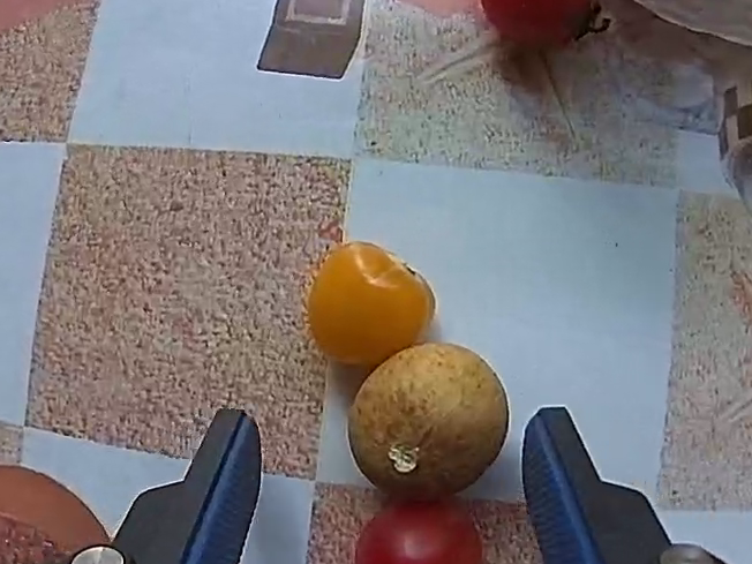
Scanning the photo bottom row first and moving up, which gets encountered earlier, the smooth tomato near <370, 302> or the tan fruit near <428, 422>? Answer: the tan fruit
Which of the red tomato near <421, 548> or the tan fruit near <428, 422> sits with a smaller gap to the image's upper border? Answer: the tan fruit
